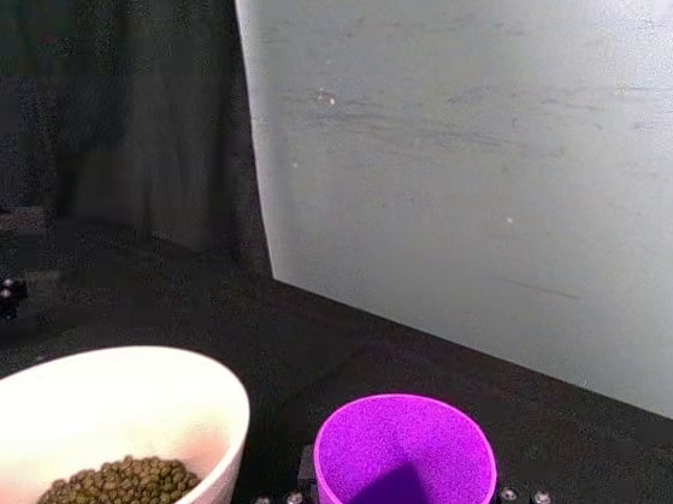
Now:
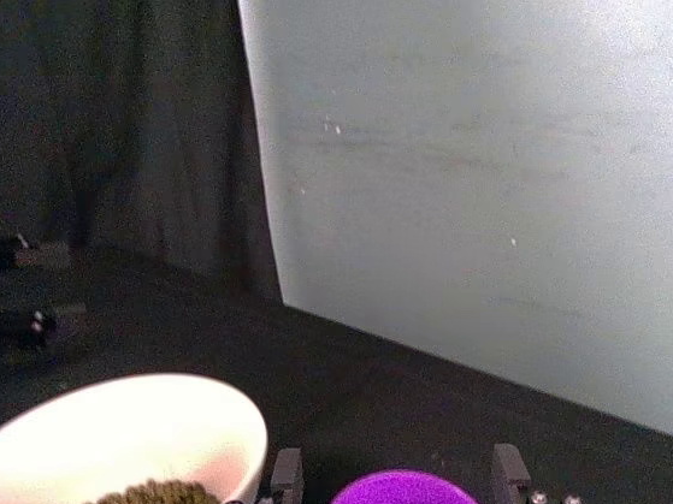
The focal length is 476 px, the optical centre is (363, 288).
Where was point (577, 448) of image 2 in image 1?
[573, 430]
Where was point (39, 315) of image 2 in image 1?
[9, 283]
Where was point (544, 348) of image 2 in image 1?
[537, 329]
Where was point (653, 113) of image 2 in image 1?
[659, 89]
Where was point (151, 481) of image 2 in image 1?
[128, 458]
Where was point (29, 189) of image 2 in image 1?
[6, 153]
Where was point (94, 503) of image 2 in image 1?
[67, 480]
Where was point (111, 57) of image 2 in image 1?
[93, 14]
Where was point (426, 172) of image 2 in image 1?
[423, 147]
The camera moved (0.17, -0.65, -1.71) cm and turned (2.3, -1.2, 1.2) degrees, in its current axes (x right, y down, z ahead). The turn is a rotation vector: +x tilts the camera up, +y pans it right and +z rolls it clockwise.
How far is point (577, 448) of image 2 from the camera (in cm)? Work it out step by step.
In image 1: (573, 430)
Lens distortion: small
With the camera's turn undone = (573, 430) rotated by (-2.3, 1.2, -1.2) degrees = (591, 448)
Shift in x = 591 - 577 = 14 px
Pixels from centre = 591 - 363 = 228 px
Depth = (focal length · move right - pixels from centre · move ahead) / shift = (476 · 0.17 - 228 · (-1.71)) / 14 = (80.92 - (-389.88)) / 14 = 470.8 / 14 = 33.6 cm
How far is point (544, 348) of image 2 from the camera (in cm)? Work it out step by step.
In image 1: (537, 329)
Lens distortion: small
With the camera's turn undone = (537, 329) rotated by (-2.3, 1.2, -1.2) degrees = (550, 345)
Shift in x = 550 - 544 = 6 px, too small to triangulate
Estimated depth ≈ 70.8 cm
